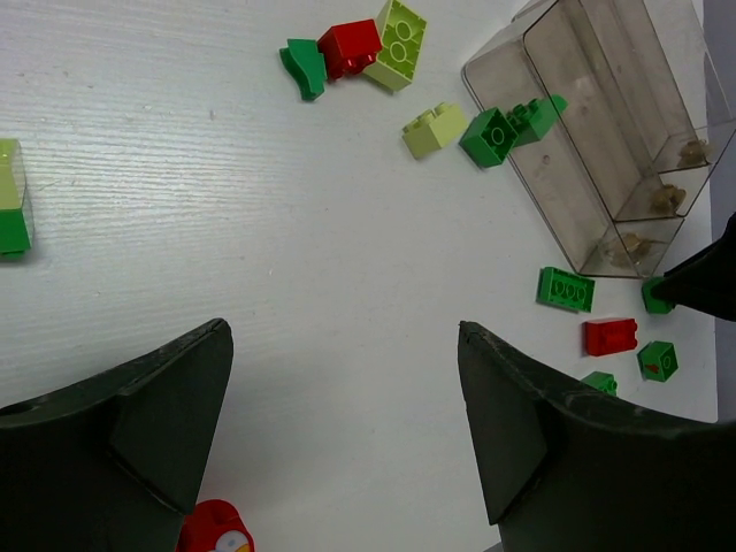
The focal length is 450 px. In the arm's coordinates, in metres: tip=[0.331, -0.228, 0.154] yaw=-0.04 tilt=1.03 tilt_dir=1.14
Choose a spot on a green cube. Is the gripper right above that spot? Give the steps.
Green cube: at (566, 290)
Going straight down, the gripper lands at: (227, 313)
Offset right in the image ≈ 0.302 m
Offset up in the image ≈ 0.016 m
Image right, in the arm's axes = (cos(yaw), sin(yaw)) = (cos(-0.04), sin(-0.04)) = (0.999, -0.040)
Image up, in the arm's axes = (-sin(yaw), cos(yaw)) = (0.040, 0.999)
Move = offset right × image right + offset up × image up = 0.302 × (0.999, -0.040) + 0.016 × (0.040, 0.999) = (0.302, 0.004) m
New position = tip + move = (0.331, -0.228) + (0.302, 0.004) = (0.633, -0.224) m
Length of the move = √(0.302² + 0.004²) = 0.302 m
Lined up (within 0.02 m)? 0.302 ≥ 0.02, so no
